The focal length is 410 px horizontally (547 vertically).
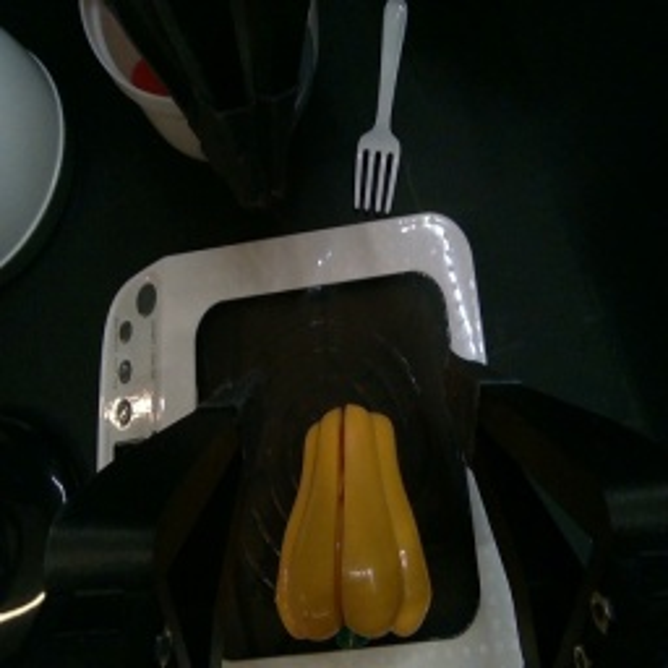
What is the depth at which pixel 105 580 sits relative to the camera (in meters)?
0.070

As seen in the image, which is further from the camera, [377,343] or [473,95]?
[473,95]

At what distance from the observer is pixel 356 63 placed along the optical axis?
250mm

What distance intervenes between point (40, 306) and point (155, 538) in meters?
0.218

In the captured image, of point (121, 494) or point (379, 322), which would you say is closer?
point (121, 494)

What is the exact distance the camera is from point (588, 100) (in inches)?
9.22

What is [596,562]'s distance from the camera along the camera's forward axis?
0.246 feet

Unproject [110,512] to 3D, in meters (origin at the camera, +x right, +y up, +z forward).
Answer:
(-0.040, -0.024, 0.073)

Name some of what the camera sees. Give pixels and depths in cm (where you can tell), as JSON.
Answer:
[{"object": "stove", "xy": [288, 275], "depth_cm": 19.0}, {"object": "squash", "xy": [353, 523]}]

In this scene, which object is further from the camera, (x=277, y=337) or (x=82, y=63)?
(x=82, y=63)

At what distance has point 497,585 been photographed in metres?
0.160

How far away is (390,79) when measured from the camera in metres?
0.242

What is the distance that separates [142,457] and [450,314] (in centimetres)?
13.4

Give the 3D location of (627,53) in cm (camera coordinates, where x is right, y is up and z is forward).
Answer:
(17.2, 12.3, 23.9)

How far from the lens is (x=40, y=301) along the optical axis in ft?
0.769

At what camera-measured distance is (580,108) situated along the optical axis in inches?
9.19

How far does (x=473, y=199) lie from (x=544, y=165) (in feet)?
0.141

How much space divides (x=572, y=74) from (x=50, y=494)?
0.334 m
